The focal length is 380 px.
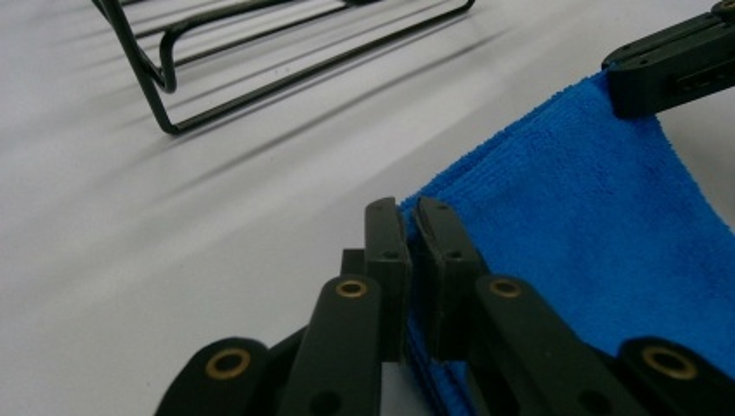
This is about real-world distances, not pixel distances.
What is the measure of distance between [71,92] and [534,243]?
18.9cm

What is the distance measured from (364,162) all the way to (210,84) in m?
0.078

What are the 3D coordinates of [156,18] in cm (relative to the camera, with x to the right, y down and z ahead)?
(-10.3, -9.2, 18.1)

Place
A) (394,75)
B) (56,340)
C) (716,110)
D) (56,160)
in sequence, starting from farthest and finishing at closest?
(716,110)
(394,75)
(56,160)
(56,340)

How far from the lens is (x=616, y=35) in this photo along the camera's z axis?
10.44 inches

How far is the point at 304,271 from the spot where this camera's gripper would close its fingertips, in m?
0.043

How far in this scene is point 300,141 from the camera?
0.539 ft

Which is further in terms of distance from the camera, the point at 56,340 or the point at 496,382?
the point at 56,340

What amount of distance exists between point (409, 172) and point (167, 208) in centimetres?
9.9

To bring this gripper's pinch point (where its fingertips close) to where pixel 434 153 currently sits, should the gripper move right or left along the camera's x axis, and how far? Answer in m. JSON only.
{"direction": "right", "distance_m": 0.021}

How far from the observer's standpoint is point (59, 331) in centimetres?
11.2

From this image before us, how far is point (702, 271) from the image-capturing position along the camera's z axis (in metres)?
0.139

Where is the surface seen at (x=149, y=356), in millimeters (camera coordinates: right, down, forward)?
(-67, 45, 114)

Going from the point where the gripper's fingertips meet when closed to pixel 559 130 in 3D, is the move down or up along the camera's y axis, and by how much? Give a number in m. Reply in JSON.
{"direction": "up", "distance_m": 0.035}

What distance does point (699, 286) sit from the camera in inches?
5.41

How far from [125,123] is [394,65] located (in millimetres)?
130

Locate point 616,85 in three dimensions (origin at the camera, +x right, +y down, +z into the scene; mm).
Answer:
(97, -48, 146)

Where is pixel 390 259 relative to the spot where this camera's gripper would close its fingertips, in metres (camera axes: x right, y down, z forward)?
(-0.005, 0.003, -0.037)

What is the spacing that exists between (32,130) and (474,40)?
0.726ft

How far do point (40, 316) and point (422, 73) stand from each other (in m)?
0.188

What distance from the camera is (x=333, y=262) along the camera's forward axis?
140 mm

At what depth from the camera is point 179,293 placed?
124 millimetres

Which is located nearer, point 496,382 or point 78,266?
point 496,382

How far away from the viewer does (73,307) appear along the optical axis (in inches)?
4.57

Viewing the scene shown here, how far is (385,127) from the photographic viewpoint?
7.03 inches

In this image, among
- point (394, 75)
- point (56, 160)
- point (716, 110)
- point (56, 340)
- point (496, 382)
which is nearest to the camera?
point (496, 382)

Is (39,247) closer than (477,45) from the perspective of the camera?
Yes
